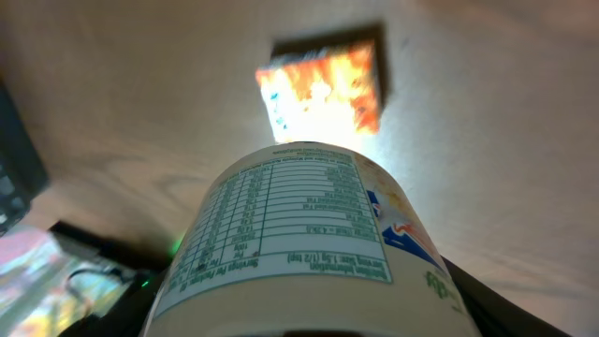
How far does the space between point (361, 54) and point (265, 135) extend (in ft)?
0.370

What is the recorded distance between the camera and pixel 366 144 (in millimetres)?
231

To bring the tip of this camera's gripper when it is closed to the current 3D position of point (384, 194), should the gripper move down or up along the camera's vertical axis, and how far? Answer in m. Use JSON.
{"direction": "up", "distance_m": 0.028}

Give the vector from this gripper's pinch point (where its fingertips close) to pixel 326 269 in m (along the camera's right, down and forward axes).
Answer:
(0.005, -0.017, -0.042)

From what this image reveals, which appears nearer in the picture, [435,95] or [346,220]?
[346,220]

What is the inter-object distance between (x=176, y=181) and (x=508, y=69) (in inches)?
12.11

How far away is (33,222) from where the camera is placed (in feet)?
1.742

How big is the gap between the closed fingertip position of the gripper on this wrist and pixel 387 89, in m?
0.151

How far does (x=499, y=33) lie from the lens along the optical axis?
16.6cm

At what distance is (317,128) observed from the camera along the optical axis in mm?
201

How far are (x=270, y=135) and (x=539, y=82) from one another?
182 mm

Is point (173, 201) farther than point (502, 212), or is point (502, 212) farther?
point (173, 201)

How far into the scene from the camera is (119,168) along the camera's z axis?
35.4cm

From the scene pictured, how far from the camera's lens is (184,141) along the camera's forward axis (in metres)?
0.293

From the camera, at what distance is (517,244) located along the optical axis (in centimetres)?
23.7

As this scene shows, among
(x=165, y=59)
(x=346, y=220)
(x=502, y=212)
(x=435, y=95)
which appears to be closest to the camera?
(x=346, y=220)

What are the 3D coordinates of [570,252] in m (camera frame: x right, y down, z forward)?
(0.205, 0.064, 0.226)

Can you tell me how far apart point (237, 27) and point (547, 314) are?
0.353 meters

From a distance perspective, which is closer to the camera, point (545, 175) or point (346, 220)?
point (346, 220)

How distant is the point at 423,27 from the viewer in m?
0.176

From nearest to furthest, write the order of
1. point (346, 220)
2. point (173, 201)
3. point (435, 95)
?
point (346, 220), point (435, 95), point (173, 201)

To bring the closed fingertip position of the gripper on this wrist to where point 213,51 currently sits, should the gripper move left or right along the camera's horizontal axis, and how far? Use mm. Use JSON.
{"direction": "left", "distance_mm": 62}

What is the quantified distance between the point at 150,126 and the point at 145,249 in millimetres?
237

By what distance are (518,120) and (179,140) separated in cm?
27.4

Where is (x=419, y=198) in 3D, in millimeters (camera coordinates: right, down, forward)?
(99, 25, 243)

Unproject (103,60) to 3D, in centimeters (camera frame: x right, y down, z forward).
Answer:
(-17.2, -9.5, 26.8)

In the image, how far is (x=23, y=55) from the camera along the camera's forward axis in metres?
0.298
